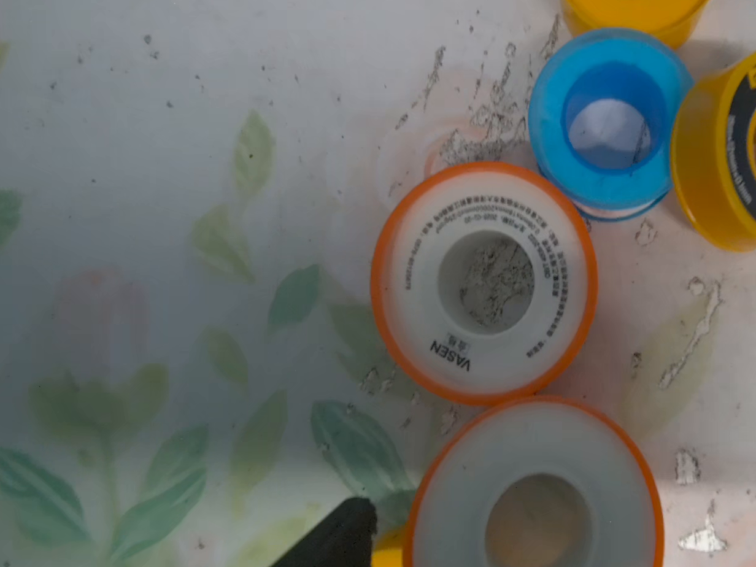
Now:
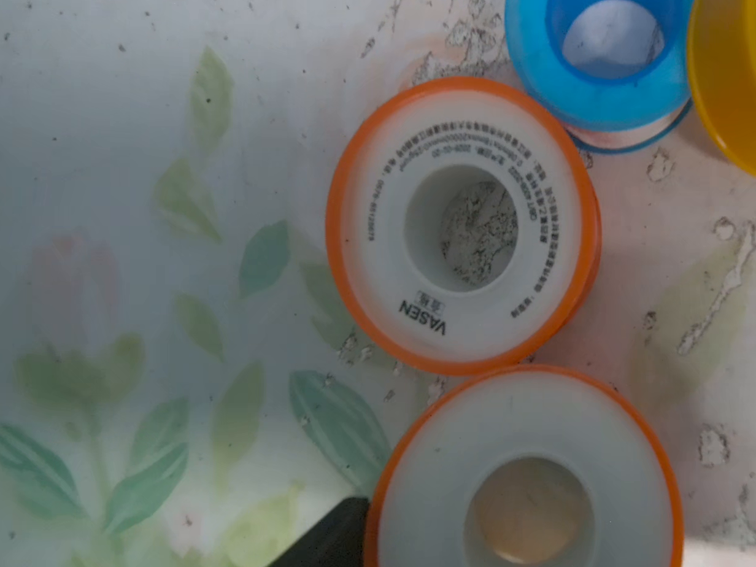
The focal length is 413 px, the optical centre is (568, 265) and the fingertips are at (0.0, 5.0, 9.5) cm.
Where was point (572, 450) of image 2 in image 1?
[576, 468]
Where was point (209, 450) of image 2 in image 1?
[227, 476]
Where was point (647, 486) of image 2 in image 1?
[636, 500]
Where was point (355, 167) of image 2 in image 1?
[398, 228]
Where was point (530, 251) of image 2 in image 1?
[544, 303]
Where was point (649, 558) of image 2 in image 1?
[635, 564]
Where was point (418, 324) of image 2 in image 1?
[446, 361]
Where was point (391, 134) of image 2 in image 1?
[430, 202]
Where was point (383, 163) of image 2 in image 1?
[422, 226]
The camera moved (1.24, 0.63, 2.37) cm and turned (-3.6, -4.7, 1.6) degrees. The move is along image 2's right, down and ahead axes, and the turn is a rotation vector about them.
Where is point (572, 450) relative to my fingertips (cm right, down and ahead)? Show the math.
In image 1: (576, 468)
Lens distortion: small
Without the rotation = (576, 468) rotated by (3.6, 4.7, -1.6) degrees = (615, 437)
Shift in x = 615 - 572 = 43 px
Pixels from centre = 615 - 568 = 47 px
Depth = (focal length × move right - pixels from centre × move ahead) / shift = (413 × 1.24 - 47 × 2.37) / 43 = (512.12 - 111.39) / 43 = 400.73 / 43 = 9.3 cm
Right of the camera ≈ 0.1 cm
Down from the camera ≈ 3.9 cm
Offset = (right, down, depth) - fingertips = (0.1, 3.9, 9.3) - (0.0, 5.0, 9.5) = (0.1, -1.1, -0.2) cm
Would the fingertips close on that exact spot? maybe
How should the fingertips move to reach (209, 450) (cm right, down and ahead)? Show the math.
In image 1: (227, 476)
Lens distortion: small
Without the rotation = (227, 476) rotated by (3.6, 4.7, -1.6) degrees = (294, 441)
Shift in x = 294 - 209 = 85 px
Pixels from centre = 294 - 568 = -274 px
Depth = (focal length × move right - pixels from centre × move ahead) / shift = (413 × 1.24 - (-274) × 2.37) / 85 = (512.12 - (-649.38)) / 85 = 1161.5 / 85 = 13.7 cm
Right of the camera ≈ -12.0 cm
Down from the camera ≈ 5.7 cm
Offset = (right, down, depth) - fingertips = (-12.0, 5.7, 13.7) - (0.0, 5.0, 9.5) = (-12.0, 0.7, 4.2) cm
Would the fingertips close on that exact spot? no
